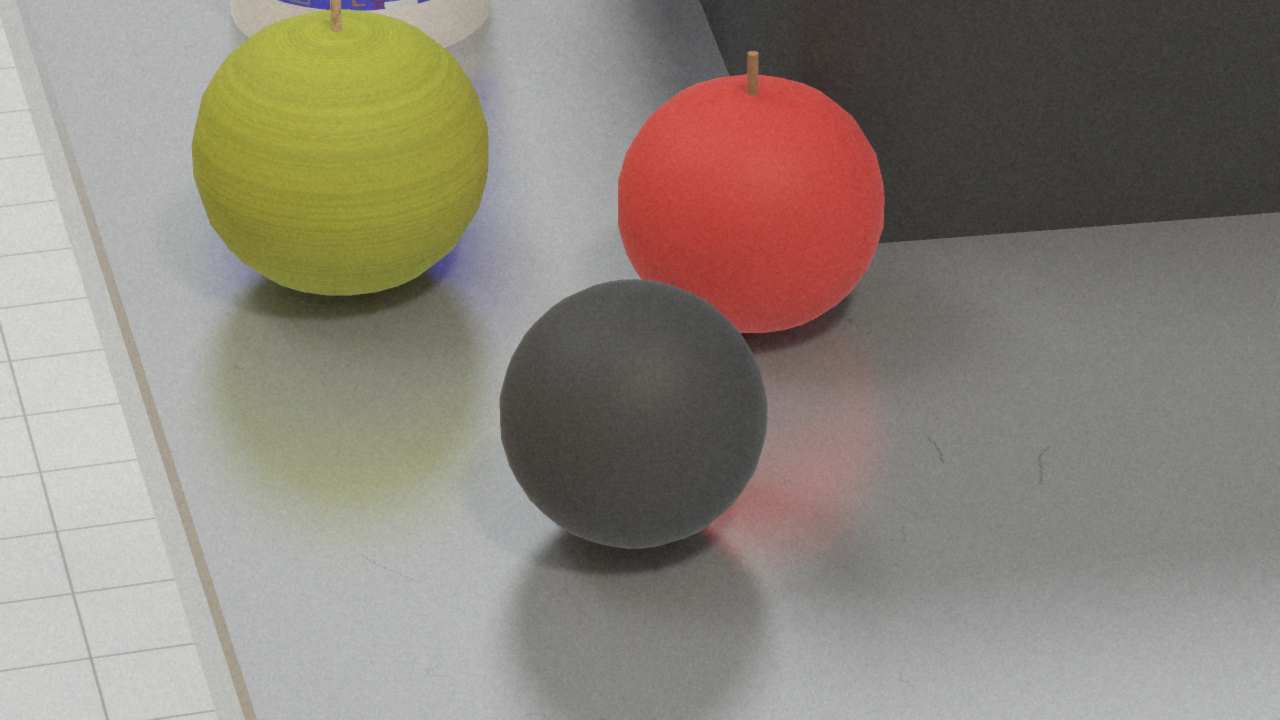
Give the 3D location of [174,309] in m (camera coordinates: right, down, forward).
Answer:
(-0.108, -0.012, 1.026)

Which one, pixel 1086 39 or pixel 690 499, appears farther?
pixel 1086 39

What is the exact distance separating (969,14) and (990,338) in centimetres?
7.7

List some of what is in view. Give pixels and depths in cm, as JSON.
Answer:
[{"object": "ball", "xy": [633, 413], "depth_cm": 90.3}]

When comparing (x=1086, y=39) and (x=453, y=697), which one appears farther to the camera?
(x=1086, y=39)

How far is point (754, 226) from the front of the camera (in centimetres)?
98.2

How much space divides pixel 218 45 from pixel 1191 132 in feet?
0.852

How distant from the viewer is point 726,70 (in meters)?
1.133

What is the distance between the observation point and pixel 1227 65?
1045mm

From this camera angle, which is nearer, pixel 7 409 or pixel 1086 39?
pixel 1086 39

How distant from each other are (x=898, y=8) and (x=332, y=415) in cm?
16.4

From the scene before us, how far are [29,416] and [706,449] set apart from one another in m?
1.405

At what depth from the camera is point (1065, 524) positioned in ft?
3.107

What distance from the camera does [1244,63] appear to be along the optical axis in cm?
104.5

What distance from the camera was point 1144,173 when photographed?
41.59 inches

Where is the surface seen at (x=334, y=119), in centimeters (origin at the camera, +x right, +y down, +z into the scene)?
(-6.9, -5.4, 99.2)

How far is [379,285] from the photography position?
1.016m

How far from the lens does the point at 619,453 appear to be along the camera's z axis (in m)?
0.904
